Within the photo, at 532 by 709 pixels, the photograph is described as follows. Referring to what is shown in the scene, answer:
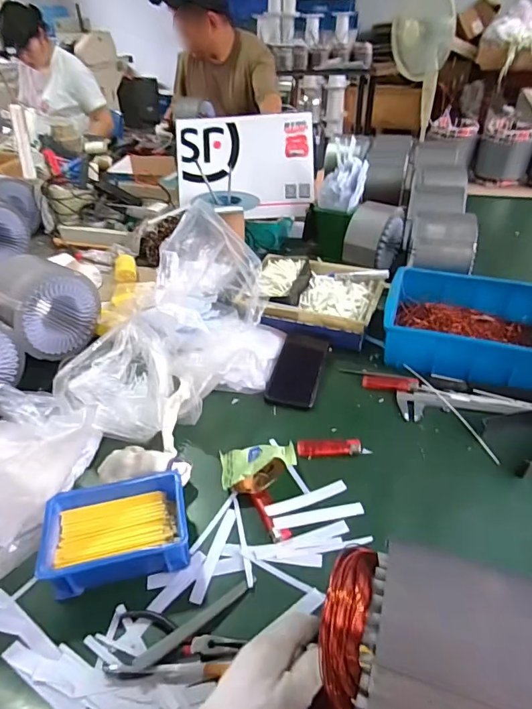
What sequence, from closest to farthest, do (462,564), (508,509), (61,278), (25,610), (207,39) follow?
(462,564)
(25,610)
(508,509)
(61,278)
(207,39)

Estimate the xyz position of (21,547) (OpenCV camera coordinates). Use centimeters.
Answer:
(-27.1, 21.3, 49.0)

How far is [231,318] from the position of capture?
787 millimetres

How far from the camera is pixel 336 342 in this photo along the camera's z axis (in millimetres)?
765

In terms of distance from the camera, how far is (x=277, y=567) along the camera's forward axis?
47.5 centimetres

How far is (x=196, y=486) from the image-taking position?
565 millimetres

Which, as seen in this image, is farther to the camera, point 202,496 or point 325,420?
point 325,420

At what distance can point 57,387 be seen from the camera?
1.988 feet

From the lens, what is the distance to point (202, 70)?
1925 millimetres

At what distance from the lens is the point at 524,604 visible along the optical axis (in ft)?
0.833

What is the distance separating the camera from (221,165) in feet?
3.653

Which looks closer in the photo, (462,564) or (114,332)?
(462,564)

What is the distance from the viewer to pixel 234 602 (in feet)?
1.482

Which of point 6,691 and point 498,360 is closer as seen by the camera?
point 6,691

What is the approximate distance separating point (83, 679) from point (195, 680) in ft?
0.334

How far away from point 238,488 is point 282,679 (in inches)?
10.09

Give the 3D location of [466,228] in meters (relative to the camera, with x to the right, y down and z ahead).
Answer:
(0.376, -0.236, 0.830)

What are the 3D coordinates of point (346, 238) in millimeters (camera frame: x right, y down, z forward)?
(169, -245, 937)

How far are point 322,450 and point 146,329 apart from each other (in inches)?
12.10

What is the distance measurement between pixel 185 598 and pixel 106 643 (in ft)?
0.266

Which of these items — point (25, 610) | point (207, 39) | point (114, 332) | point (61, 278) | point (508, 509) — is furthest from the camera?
point (207, 39)

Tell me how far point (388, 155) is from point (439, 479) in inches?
42.17

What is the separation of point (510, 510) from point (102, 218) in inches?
45.24
